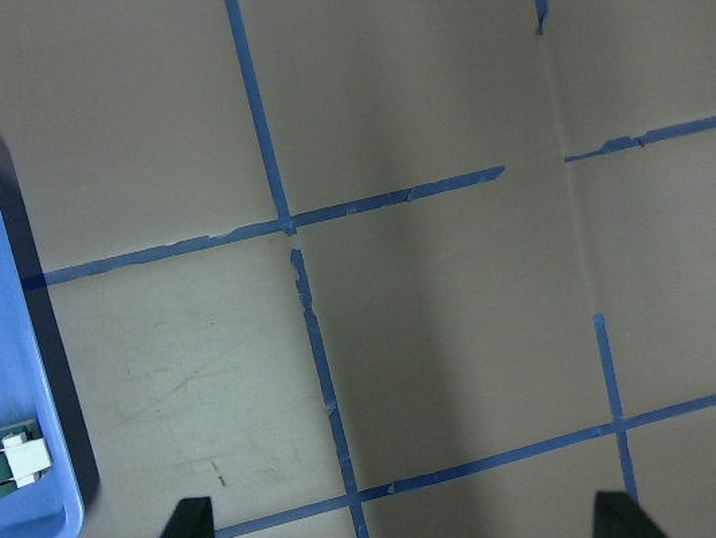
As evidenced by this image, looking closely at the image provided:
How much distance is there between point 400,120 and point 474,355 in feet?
0.67

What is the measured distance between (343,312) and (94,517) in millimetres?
261

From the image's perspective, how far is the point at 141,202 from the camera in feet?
1.60

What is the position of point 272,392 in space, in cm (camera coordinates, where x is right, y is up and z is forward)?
(-7.1, -10.1, 50.8)

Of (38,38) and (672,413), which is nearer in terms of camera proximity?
(38,38)

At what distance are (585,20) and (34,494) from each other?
58.7 centimetres

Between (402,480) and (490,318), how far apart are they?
15.7 centimetres

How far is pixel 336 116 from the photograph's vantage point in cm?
49.9

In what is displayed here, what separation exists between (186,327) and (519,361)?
279mm

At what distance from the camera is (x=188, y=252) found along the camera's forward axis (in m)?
0.49

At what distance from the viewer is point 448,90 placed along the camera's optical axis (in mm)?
507

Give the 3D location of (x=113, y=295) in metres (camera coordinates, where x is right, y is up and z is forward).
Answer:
(-0.193, -0.021, 0.489)

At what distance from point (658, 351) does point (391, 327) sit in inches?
9.34

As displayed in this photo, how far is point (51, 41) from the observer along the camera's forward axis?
0.47 metres

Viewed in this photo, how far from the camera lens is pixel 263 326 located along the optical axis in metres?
0.50

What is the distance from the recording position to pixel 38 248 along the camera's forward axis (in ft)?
1.57

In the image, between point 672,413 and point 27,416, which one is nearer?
point 27,416

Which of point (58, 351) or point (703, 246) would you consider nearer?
point (58, 351)

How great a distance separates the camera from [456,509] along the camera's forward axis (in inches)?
20.97

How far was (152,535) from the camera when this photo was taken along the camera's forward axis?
50.6 centimetres

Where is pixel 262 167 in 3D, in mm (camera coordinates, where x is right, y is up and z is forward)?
(-76, 81, 495)
